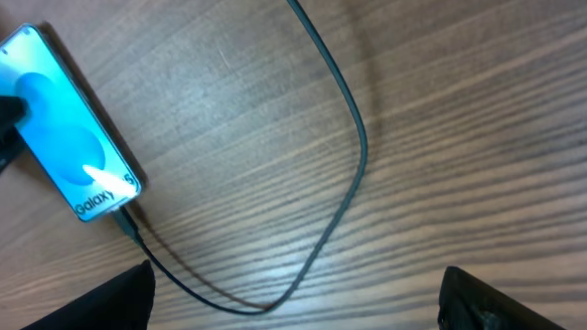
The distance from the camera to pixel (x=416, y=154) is 7.0 inches.
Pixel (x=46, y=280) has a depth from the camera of 14.4 inches.
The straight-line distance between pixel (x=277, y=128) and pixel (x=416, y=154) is 3.3 inches.
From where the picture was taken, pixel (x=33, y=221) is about 13.2 inches away.
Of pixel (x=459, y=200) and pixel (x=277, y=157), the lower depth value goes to pixel (x=459, y=200).
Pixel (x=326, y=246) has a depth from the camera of 8.7 inches.
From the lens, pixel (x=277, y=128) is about 8.0 inches away.
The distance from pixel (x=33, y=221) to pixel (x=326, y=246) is 12.3 inches.
